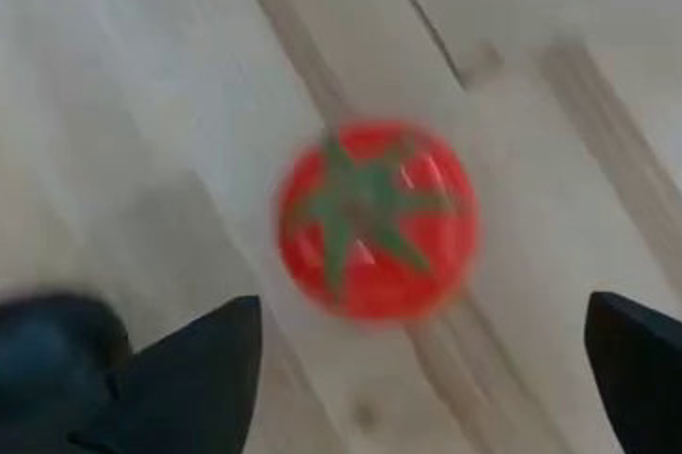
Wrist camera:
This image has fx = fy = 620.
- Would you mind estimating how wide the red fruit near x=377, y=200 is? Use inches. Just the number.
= 1.9
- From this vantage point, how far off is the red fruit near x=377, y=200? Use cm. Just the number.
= 14.6
